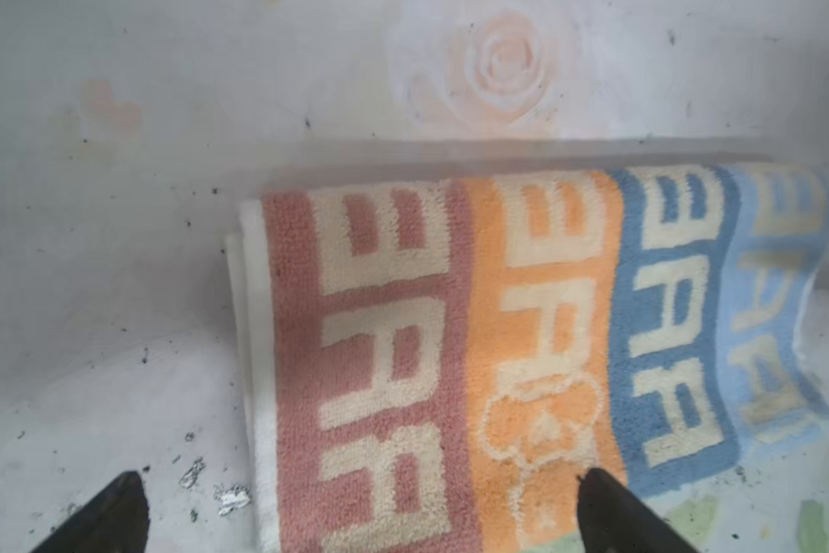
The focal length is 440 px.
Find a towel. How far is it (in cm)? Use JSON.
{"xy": [496, 334], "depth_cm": 15.1}
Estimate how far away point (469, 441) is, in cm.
15.2
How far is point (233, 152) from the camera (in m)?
0.14
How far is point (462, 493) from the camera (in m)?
0.15
